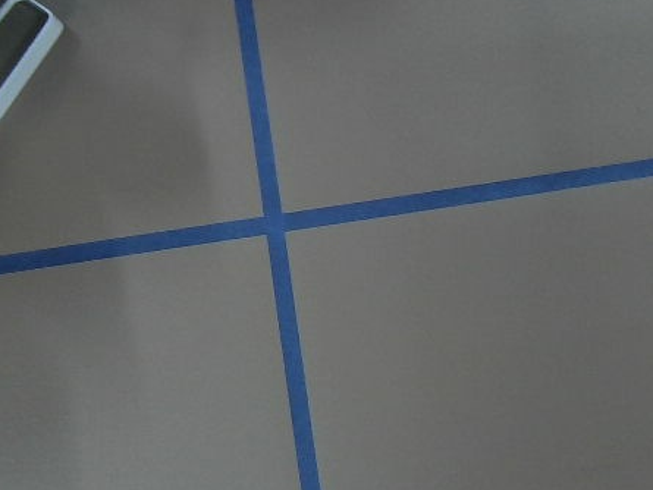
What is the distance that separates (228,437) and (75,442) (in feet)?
0.26

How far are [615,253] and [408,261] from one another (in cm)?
11.1

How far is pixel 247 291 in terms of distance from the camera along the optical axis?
0.36 meters

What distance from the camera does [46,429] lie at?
14.28 inches

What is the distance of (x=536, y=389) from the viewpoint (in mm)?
353

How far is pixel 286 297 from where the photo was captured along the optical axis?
36.3cm

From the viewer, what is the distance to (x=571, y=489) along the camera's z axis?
34.9 centimetres

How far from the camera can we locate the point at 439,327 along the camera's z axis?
1.175 feet

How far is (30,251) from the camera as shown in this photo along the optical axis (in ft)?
1.21

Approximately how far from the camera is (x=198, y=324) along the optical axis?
364 mm

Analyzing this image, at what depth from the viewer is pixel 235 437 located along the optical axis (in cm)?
35.8

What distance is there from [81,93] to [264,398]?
7.51 inches

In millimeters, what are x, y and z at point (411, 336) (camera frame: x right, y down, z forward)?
(45, 49, 358)

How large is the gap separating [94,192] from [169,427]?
0.427 ft

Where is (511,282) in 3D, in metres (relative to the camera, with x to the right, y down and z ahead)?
(0.098, 0.020, 0.358)

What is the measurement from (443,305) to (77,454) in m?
0.21

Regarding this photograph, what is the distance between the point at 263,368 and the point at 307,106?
0.14 metres

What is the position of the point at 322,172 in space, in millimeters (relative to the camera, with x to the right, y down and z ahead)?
(-2, -39, 367)
